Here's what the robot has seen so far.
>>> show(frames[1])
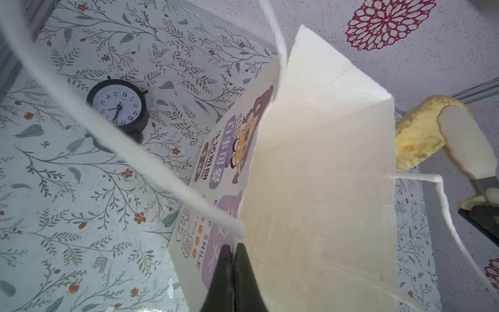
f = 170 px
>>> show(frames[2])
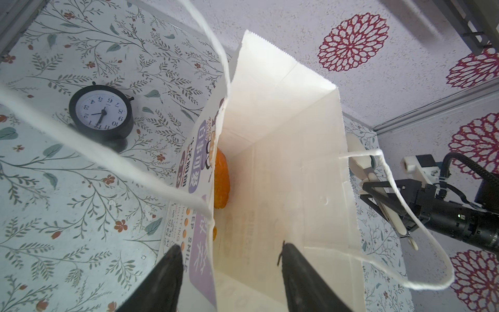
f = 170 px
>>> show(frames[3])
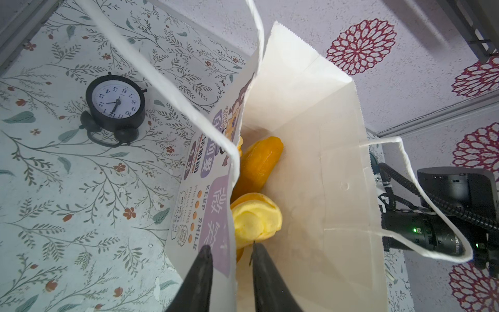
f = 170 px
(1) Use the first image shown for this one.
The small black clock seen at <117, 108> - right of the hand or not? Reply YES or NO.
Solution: NO
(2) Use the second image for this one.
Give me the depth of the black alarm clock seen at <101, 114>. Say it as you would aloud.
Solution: thirty centimetres
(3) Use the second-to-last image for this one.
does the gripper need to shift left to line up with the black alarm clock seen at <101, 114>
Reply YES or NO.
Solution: YES
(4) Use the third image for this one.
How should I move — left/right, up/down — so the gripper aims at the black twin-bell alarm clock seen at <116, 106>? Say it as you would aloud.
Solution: twenty centimetres to the left, then two centimetres up
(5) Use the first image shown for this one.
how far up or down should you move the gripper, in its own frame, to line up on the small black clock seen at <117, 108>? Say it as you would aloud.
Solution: two centimetres up
